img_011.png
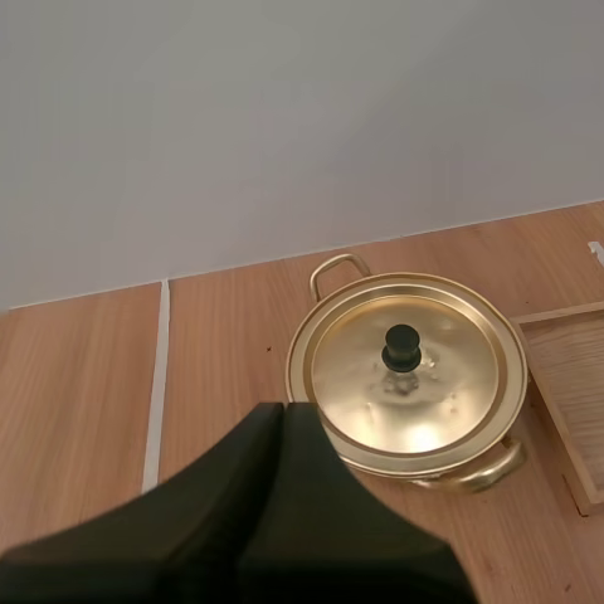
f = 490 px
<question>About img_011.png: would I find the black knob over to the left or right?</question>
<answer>Right.</answer>
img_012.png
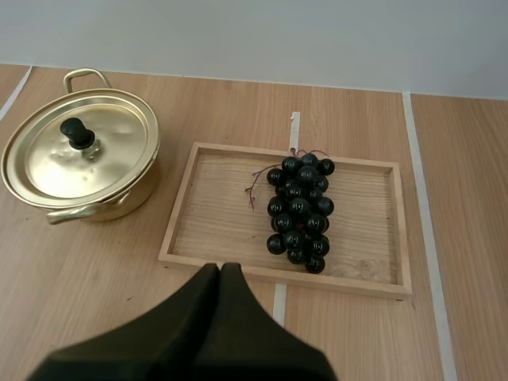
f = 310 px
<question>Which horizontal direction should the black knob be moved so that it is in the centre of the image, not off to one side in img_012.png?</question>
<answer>Right.</answer>
